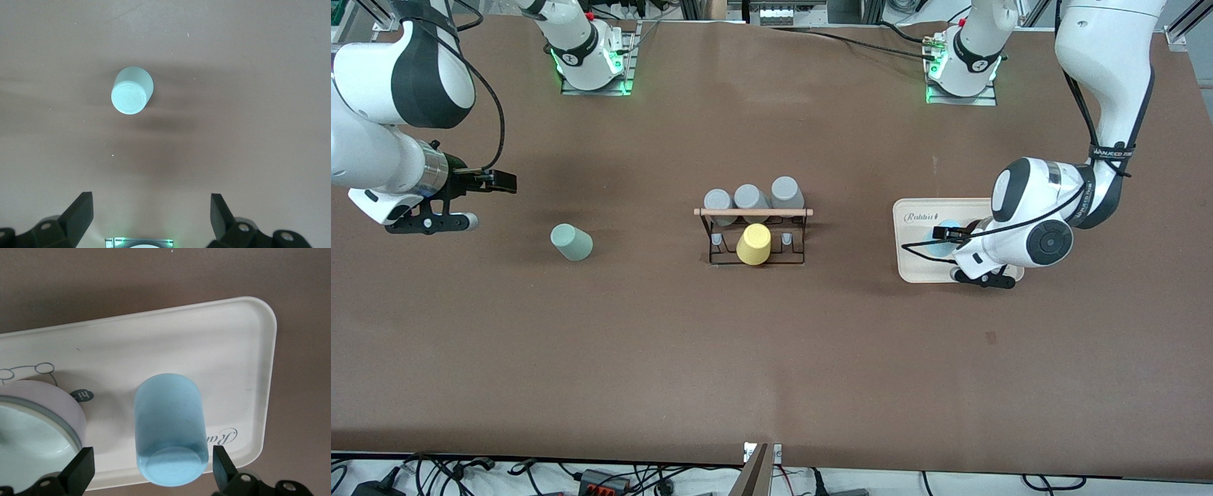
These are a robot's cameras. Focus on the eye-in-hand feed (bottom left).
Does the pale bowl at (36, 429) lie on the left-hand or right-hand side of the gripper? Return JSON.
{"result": "left"}

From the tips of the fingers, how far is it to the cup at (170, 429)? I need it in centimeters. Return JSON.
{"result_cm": 3}

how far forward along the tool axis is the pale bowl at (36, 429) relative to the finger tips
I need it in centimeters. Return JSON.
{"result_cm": 5}

